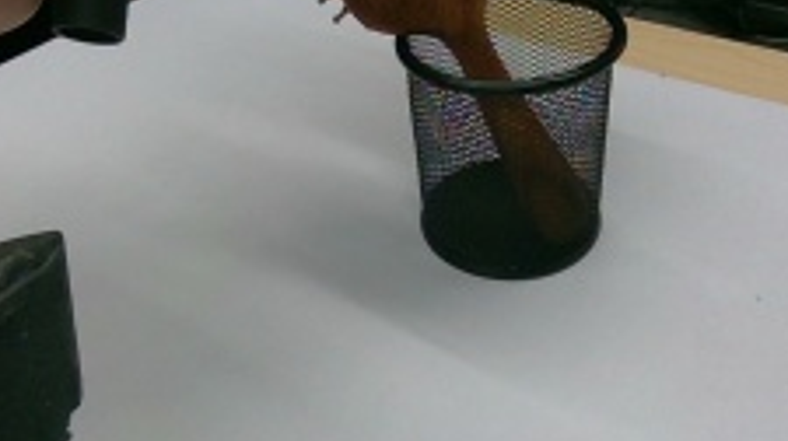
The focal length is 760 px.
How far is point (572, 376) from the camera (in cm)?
28.9
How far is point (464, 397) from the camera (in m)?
0.29
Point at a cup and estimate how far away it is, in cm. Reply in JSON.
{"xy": [509, 131], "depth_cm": 28.2}
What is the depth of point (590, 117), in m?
0.29
